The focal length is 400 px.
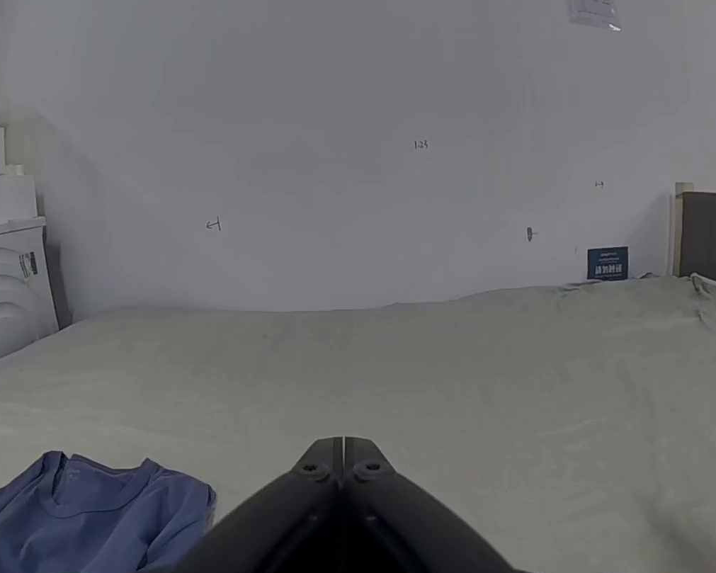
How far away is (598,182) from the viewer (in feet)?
3.800

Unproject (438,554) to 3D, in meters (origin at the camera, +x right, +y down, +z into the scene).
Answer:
(0.015, 0.048, 0.061)

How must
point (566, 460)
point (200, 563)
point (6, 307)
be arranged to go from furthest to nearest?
1. point (6, 307)
2. point (566, 460)
3. point (200, 563)

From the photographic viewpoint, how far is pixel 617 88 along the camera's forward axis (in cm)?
108.5

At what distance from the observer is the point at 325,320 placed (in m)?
1.048

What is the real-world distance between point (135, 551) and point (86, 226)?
1257 mm

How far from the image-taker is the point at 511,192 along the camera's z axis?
116.7 centimetres

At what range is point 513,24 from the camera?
41.11 inches

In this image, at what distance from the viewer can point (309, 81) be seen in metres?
1.089

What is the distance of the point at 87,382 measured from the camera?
2.117 ft

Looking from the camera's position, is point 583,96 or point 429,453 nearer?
point 429,453

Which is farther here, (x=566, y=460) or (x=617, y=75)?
(x=617, y=75)

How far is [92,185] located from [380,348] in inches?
43.61

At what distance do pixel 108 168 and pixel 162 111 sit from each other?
0.895 feet

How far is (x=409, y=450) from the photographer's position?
485 mm

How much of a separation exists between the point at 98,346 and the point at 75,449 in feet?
1.486

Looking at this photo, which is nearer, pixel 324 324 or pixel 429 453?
pixel 429 453

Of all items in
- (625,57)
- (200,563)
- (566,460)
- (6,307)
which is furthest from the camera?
(625,57)

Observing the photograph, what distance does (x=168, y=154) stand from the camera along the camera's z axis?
3.709 ft

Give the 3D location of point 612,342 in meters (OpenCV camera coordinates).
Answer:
(0.526, 0.120, 0.721)

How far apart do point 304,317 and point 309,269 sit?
0.188 meters

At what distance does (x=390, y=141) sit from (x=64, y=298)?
128.9 centimetres

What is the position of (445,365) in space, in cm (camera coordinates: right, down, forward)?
(16.1, 14.7, 72.3)
